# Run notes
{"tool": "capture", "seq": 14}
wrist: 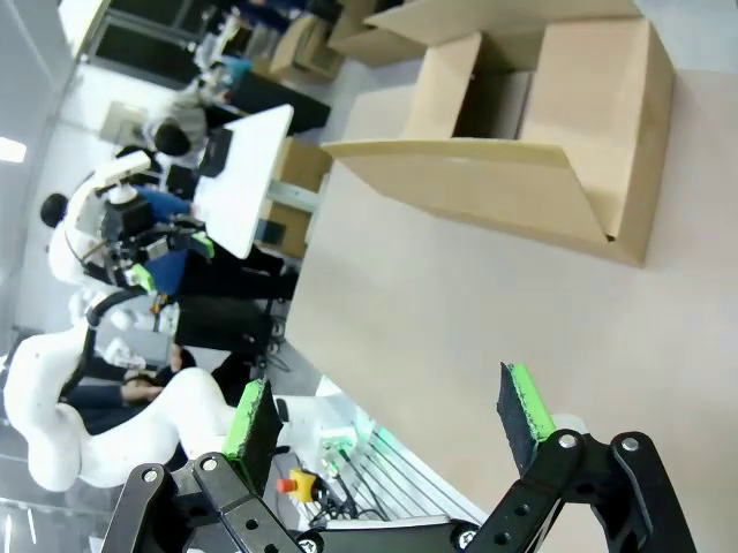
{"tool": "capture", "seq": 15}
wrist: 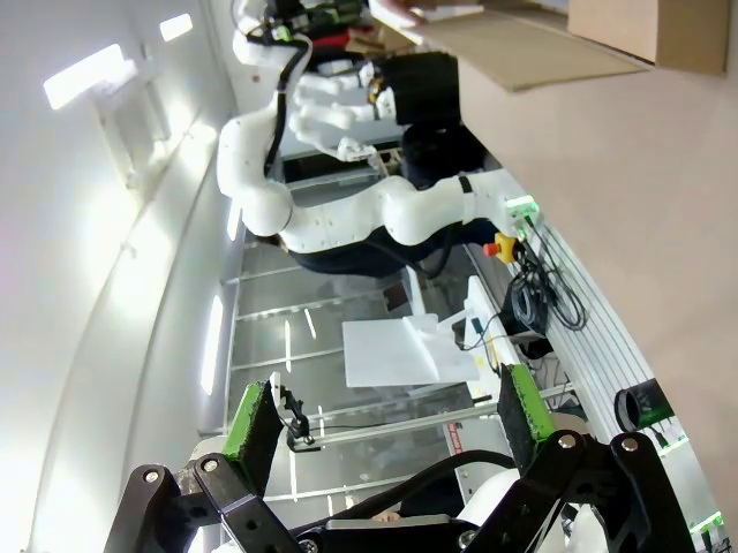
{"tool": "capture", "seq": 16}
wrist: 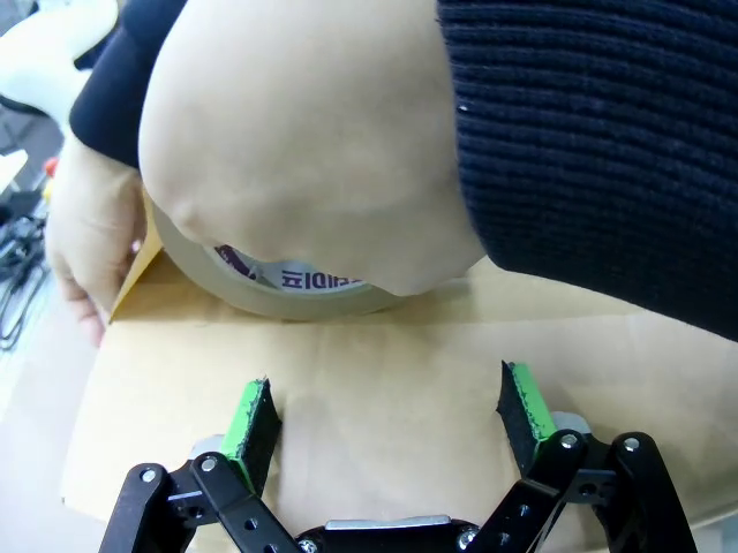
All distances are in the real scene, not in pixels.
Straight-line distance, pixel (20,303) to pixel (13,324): 1.7 in.
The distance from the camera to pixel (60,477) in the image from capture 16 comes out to 9.6 in.
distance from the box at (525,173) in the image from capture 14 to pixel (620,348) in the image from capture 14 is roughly 8.9 in
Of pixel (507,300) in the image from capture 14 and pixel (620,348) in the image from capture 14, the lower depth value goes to pixel (620,348) in the image from capture 14.
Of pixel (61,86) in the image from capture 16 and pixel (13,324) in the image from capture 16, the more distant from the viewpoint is pixel (13,324) in the image from capture 16.
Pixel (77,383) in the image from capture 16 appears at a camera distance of 11.8 in.
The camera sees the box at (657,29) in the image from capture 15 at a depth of 8.3 in.
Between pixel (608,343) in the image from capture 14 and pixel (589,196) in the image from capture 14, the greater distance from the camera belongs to pixel (608,343) in the image from capture 14.
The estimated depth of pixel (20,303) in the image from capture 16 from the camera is 22.4 in.
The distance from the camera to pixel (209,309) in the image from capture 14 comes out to 110.4 in.
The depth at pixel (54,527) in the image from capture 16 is 8.6 in.
